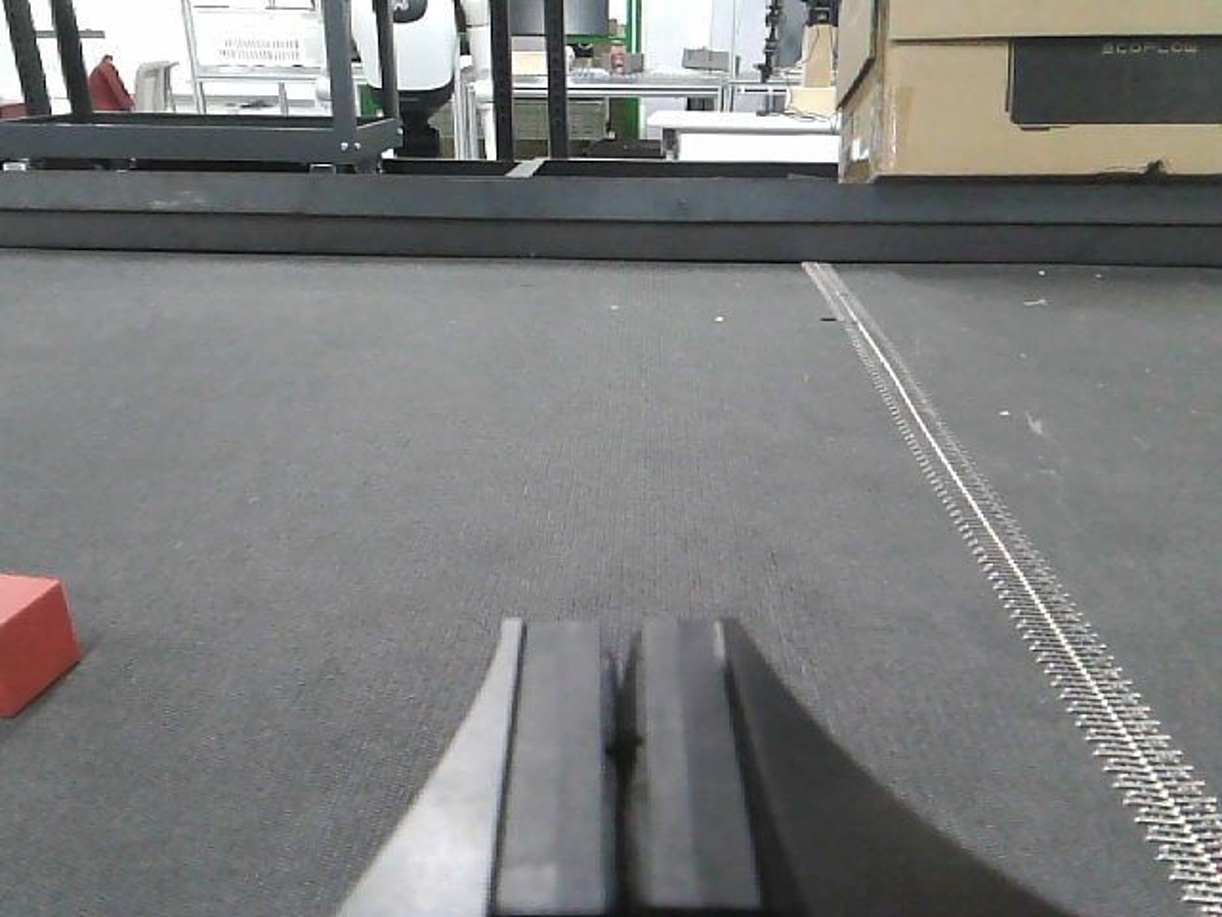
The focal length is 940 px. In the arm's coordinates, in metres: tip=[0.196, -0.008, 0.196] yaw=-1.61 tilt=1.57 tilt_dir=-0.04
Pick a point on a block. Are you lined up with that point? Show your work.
Block: pixel (33, 640)
Spot straight below the gripper: (611, 660)
Offset right in the picture: about -0.200 m
Offset up in the picture: about 0.178 m
Picture right, in the arm's axes = (cos(yaw), sin(yaw)) = (cos(-1.61), sin(-1.61)) = (-0.039, -0.999)
Picture up, in the arm's axes = (-sin(yaw), cos(yaw)) = (0.999, -0.039)
Move = offset right * picture right + offset up * picture up = -0.200 * (-0.039, -0.999) + 0.178 * (0.999, -0.039) = (0.186, 0.193) m
Goal = tip + move = (0.196, -0.008) + (0.186, 0.193) = (0.382, 0.185) m
Distance to move = sqrt(0.186^2 + 0.193^2) = 0.268 m
Lined up (within 0.02 m)? 0.268 >= 0.02, so no
